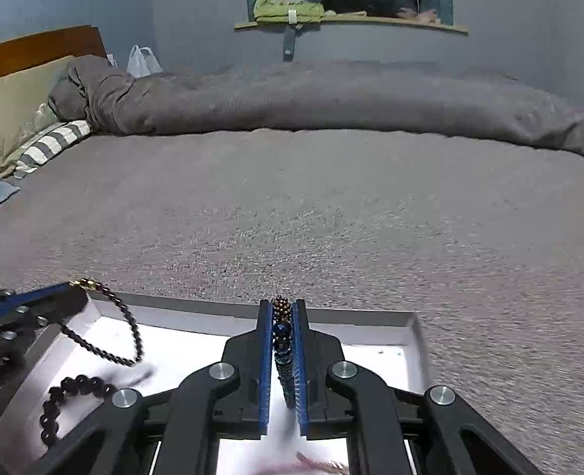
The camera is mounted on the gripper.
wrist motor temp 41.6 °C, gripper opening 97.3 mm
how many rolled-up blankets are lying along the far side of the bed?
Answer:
There is one long rolled-up blanket.
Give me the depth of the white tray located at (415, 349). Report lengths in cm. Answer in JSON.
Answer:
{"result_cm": 19}
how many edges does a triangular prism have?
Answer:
Nine edges
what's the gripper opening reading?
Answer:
The gripper opening reads 97.3 mm.
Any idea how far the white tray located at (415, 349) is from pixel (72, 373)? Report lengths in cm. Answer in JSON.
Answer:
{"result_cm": 28}
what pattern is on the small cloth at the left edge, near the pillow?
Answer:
It has black and white stripes.
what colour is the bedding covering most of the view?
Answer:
The bedding is grey.
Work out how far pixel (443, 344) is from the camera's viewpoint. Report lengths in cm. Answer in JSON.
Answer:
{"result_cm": 21}
